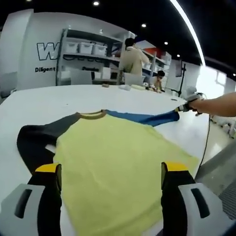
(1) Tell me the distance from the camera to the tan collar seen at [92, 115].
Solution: 412 millimetres
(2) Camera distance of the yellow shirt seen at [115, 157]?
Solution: 240 millimetres
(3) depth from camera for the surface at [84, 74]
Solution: 1847 millimetres
